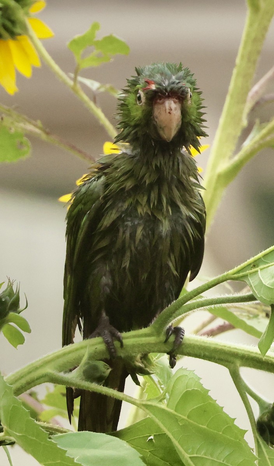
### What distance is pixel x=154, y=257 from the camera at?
Around 56.9 cm.

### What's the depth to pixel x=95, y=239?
Around 56.8 cm.

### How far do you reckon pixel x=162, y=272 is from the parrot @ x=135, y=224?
Around 4.9 cm.

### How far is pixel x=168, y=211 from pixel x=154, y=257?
Around 4.0 cm.

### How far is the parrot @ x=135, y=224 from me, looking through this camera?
Around 56.0 cm.

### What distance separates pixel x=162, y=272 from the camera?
Around 57.7 cm.

